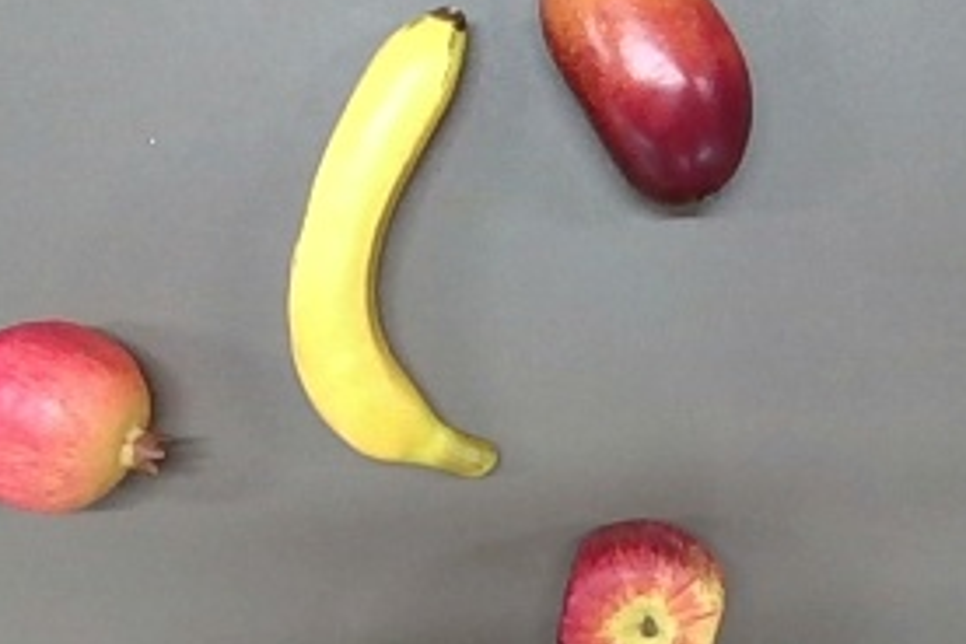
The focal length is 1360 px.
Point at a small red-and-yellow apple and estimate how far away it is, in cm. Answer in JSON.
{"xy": [642, 610], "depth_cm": 51.8}
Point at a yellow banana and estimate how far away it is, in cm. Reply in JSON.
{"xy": [369, 257], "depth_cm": 54.4}
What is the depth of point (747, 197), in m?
0.56
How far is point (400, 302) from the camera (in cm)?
57.2
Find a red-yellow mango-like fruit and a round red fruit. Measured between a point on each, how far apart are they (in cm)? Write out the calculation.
Red-yellow mango-like fruit: pixel (645, 43), depth ≈ 50.0 cm
Round red fruit: pixel (50, 414), depth ≈ 52.1 cm
Difference across the image ≈ 26.5 cm
Depth difference = 52.1 − 50.0 = 2.1 cm
Distance = √(difference across the image² + depth difference²) = √(26.5² + 2.1²) = 26.6 cm
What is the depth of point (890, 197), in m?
0.56
